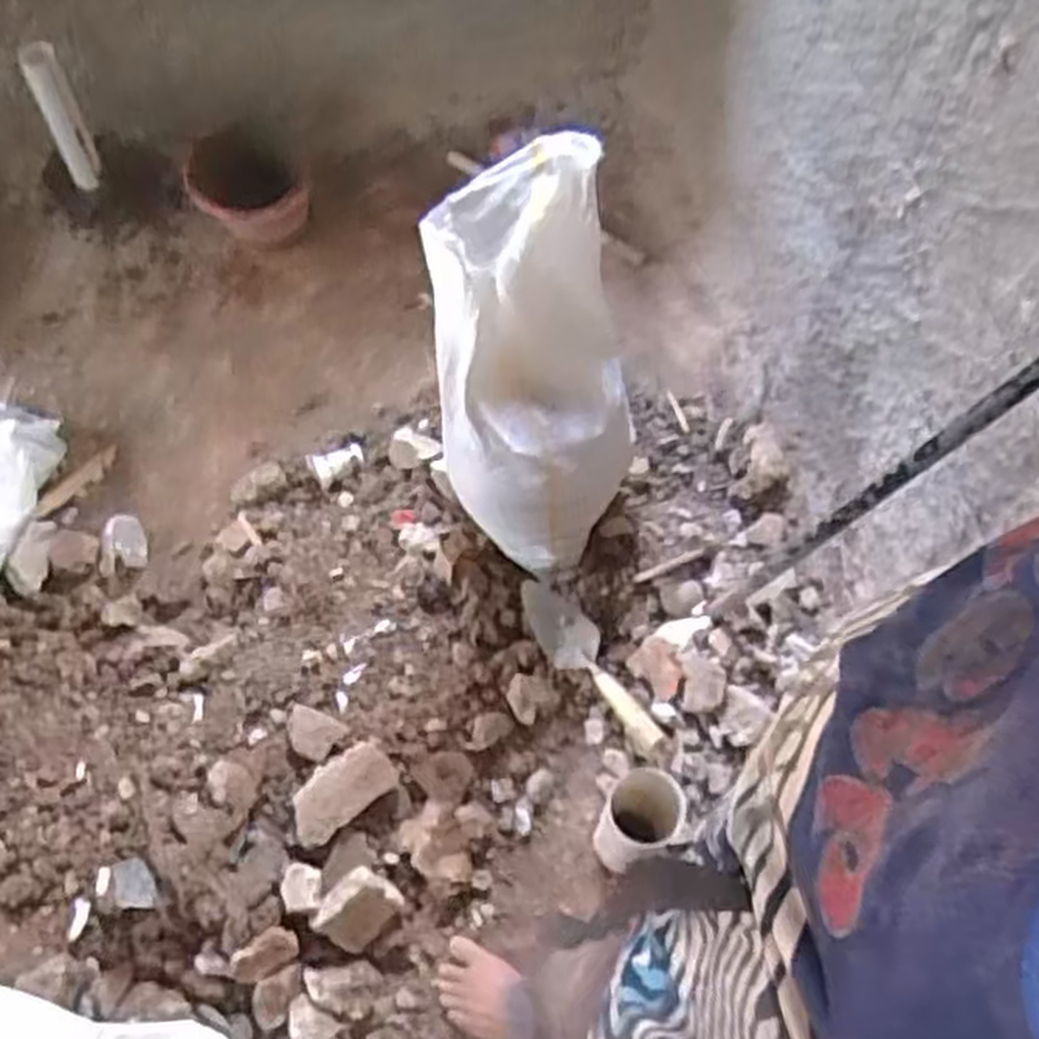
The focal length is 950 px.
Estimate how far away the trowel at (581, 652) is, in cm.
144.4
